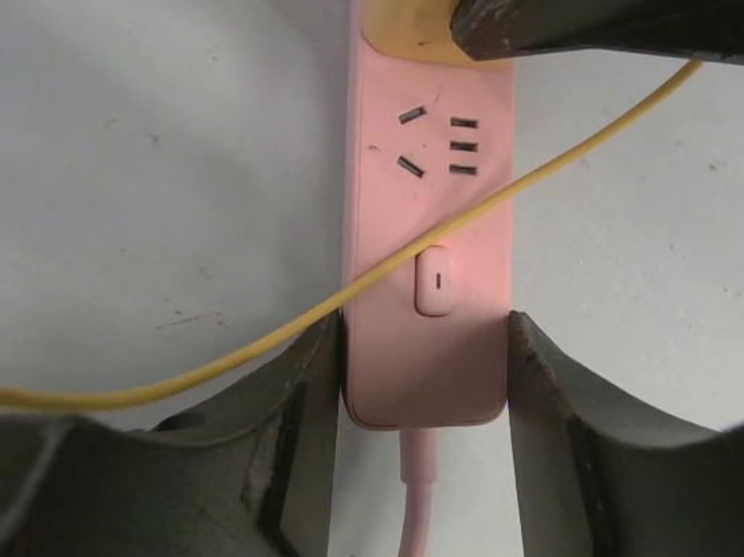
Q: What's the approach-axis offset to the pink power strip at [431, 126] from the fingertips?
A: Something like 1.4 in.
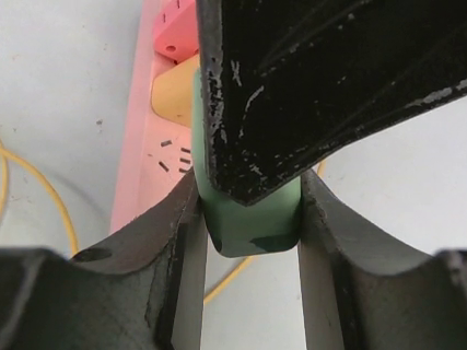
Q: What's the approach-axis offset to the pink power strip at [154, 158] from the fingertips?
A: Something like 2.0 in.
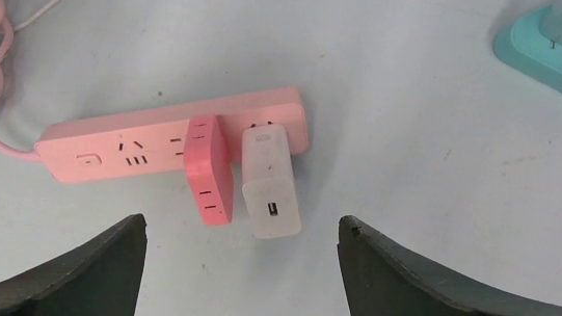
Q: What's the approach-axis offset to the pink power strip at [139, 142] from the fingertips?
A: Something like 5.0 in.
